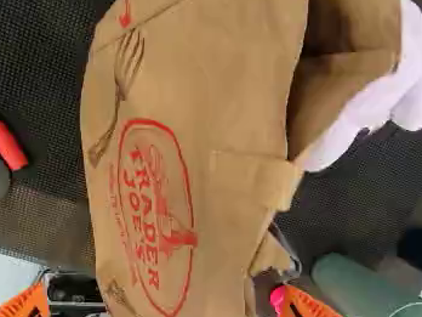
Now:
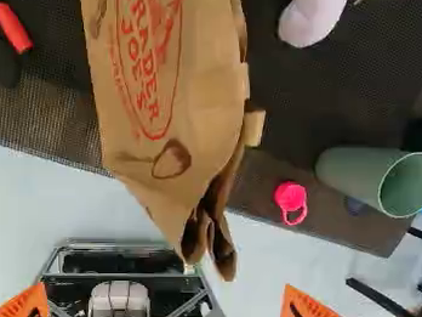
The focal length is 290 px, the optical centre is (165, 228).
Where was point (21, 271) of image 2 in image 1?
hidden
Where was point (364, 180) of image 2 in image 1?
[362, 316]
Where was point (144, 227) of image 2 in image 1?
hidden
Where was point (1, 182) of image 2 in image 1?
out of view
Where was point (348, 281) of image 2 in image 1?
out of view
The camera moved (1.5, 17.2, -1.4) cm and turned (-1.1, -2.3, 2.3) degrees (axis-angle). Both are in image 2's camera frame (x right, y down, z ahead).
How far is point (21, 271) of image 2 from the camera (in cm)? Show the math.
Same point in image 1: hidden, so can't triangulate
Depth by eye ≈ 124.3 cm
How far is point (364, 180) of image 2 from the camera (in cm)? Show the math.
Same point in image 1: (362, 316)
Lens distortion: small
With the camera's turn undone = (362, 316) rotated by (1.1, 2.3, -2.3) degrees = (382, 304)
Parallax in y = 304 - 180 = 124 px
Pixels from centre = 304 - 228 = 76 px
Depth = (focal length · move down - pixels from centre · move ahead) / parallax = (290 · 17.2 - 76 · (-1.4)) / 124 = (4988 - (-106.4)) / 124 = 5094.4 / 124 = 41.1 cm
